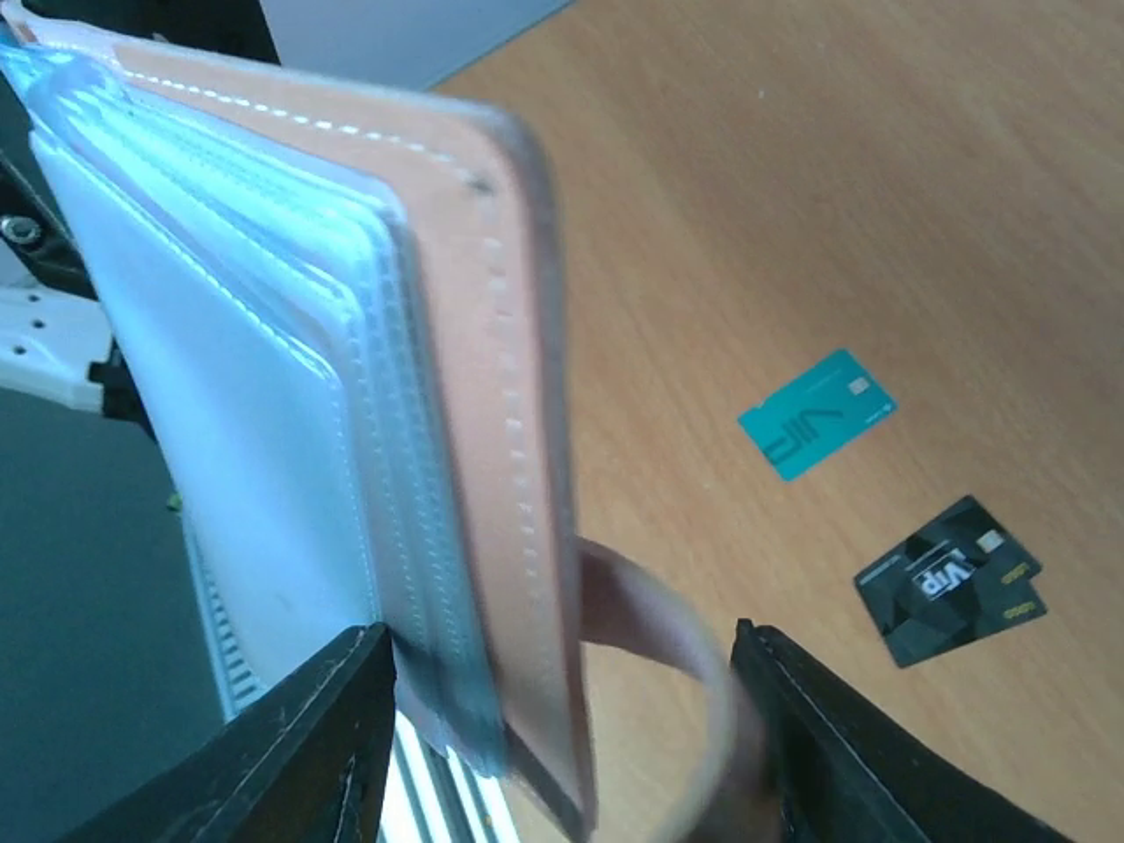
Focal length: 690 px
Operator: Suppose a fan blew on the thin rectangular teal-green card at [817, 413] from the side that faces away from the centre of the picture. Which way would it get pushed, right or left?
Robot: left
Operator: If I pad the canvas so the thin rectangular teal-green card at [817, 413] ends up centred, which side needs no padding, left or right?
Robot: left
